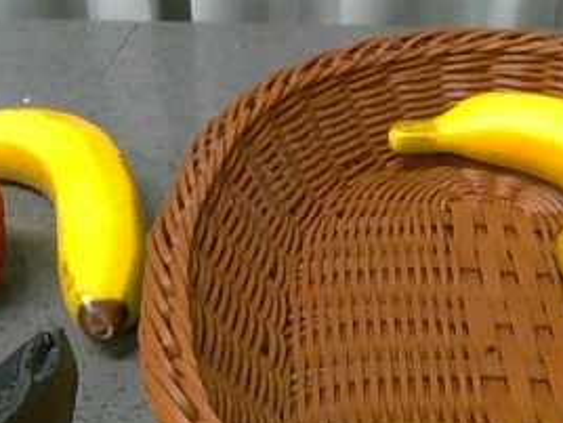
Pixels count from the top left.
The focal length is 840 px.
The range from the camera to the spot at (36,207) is 420 mm.
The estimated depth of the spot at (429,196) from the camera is 393 mm.
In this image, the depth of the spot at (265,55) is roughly 578 mm.
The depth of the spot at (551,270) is 347 mm.
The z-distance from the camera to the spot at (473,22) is 657 mm.
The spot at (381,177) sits 408 mm from the camera.
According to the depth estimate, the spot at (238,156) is 344 mm from the camera.
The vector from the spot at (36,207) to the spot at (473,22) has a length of 393 mm.
